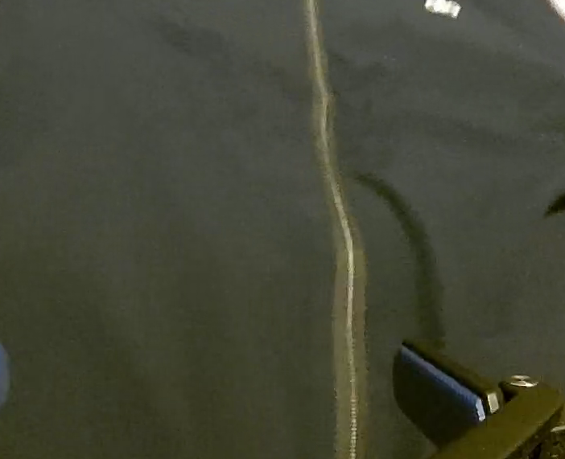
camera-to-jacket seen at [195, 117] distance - 0.286 m.
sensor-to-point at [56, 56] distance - 0.275 m.
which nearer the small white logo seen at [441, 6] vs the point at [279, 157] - The point at [279, 157].
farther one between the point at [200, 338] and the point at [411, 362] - The point at [200, 338].
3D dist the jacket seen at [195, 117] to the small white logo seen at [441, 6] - 0.269 m.
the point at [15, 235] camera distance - 0.211 m.
